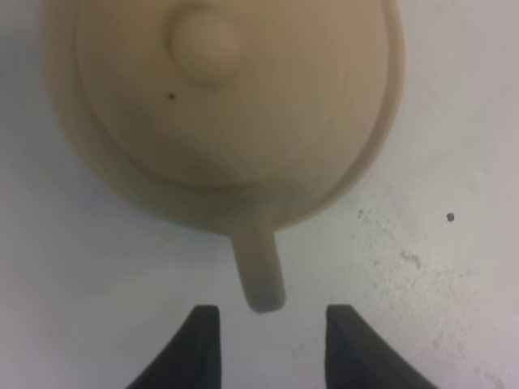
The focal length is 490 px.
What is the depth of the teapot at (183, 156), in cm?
17.7
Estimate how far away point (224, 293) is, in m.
0.193
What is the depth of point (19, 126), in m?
0.179
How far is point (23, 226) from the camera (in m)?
0.188
